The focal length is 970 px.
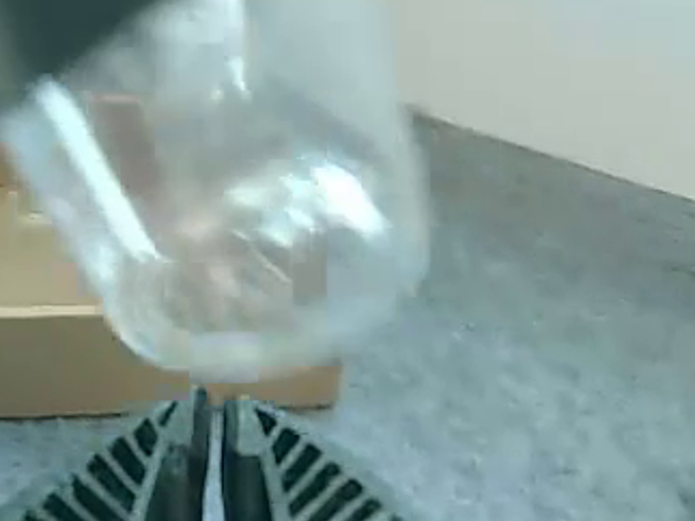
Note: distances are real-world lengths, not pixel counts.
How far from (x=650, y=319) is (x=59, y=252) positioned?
0.732 feet

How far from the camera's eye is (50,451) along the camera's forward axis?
0.282 metres

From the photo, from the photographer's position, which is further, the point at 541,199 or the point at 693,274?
the point at 541,199

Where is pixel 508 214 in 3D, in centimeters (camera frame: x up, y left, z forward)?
(2.0, -7.0, 42.6)

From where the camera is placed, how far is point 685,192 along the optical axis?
0.453m

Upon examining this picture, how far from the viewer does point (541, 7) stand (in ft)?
1.479

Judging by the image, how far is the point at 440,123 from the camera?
49.5 centimetres

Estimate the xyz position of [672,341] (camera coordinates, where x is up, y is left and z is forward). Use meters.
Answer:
(-0.029, -0.117, 0.360)

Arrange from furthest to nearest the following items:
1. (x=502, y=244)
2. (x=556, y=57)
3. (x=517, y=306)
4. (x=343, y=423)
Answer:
(x=556, y=57) → (x=502, y=244) → (x=517, y=306) → (x=343, y=423)

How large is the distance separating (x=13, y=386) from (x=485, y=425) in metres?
0.146

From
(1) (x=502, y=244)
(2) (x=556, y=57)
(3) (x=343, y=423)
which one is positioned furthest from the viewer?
(2) (x=556, y=57)

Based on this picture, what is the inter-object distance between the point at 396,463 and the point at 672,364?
0.115 meters

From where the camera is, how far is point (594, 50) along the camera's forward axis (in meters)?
0.447

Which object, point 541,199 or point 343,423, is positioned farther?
point 541,199

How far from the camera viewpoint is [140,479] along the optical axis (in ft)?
0.375

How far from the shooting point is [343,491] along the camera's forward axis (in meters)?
0.109

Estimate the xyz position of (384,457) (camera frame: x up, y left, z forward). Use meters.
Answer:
(-0.059, -0.011, 0.296)

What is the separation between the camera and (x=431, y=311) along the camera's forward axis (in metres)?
0.360

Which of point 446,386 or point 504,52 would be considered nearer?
point 446,386

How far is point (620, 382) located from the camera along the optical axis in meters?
0.337

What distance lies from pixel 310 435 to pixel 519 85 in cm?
37.8

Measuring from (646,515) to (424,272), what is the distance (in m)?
0.129

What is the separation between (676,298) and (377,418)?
143 millimetres
